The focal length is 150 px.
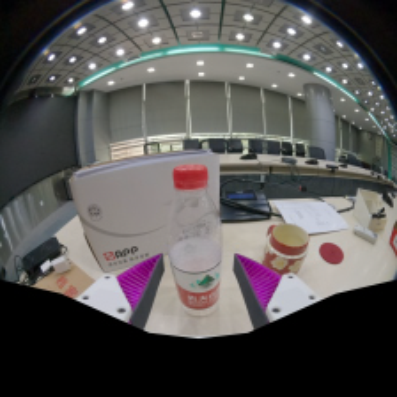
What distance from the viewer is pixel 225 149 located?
15.165ft

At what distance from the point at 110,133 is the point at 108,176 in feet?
17.604

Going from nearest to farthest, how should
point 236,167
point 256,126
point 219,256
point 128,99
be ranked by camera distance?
point 219,256 → point 236,167 → point 128,99 → point 256,126

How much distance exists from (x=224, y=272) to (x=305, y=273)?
0.602 ft

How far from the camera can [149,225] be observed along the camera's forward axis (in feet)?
0.951

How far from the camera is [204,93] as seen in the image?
13.793ft

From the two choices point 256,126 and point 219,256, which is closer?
point 219,256

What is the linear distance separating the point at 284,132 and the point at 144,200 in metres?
6.342

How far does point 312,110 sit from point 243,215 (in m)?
4.741

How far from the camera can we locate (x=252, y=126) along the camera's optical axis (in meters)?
4.807

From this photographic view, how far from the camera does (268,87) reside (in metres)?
4.061

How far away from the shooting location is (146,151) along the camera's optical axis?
4.538m

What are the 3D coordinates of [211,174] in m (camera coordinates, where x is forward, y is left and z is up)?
(0.327, -0.026, 0.049)

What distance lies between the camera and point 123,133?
4342 mm

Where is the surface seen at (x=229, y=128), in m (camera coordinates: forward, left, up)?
(4.752, -1.002, 2.310)

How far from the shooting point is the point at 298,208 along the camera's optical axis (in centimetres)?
49.3

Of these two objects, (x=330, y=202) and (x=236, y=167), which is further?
(x=236, y=167)
